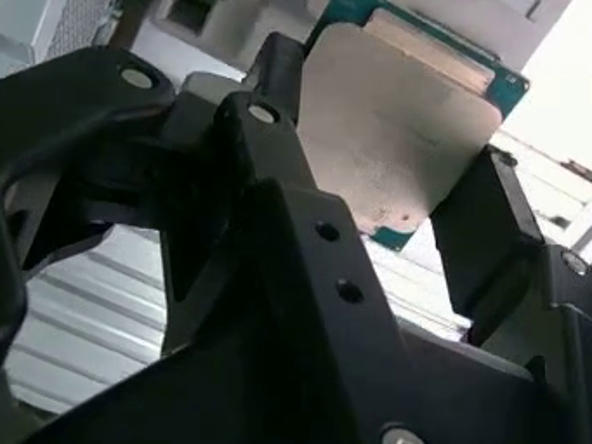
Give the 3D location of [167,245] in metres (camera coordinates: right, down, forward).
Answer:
(-0.020, 0.003, 0.109)

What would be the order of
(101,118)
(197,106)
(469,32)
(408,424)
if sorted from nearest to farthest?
(408,424), (101,118), (197,106), (469,32)

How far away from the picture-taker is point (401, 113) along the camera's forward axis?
0.139m

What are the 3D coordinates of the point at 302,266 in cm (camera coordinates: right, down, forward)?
(0.1, 0.5, 7.8)

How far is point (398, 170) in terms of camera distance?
14.8 centimetres

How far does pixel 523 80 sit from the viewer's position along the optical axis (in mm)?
136

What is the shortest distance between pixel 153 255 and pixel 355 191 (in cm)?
38.4

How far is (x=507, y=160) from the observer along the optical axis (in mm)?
144

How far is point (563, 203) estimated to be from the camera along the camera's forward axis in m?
0.471

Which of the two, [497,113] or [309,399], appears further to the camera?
[497,113]

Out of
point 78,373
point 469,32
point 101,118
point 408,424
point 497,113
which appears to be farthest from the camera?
point 78,373

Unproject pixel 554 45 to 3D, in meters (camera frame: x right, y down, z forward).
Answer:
(0.160, -0.109, 0.409)

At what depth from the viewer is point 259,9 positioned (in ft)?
1.321

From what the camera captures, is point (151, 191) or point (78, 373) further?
point (78, 373)

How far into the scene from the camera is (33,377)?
1.932 ft

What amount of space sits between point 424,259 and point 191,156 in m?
0.415

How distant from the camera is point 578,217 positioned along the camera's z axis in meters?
0.477

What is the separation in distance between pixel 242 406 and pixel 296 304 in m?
0.012

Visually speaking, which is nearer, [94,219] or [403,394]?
[403,394]

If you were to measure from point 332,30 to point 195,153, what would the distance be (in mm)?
43

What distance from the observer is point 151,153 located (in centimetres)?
10.2

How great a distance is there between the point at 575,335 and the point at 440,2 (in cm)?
33.4

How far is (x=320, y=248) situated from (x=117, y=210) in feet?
0.125
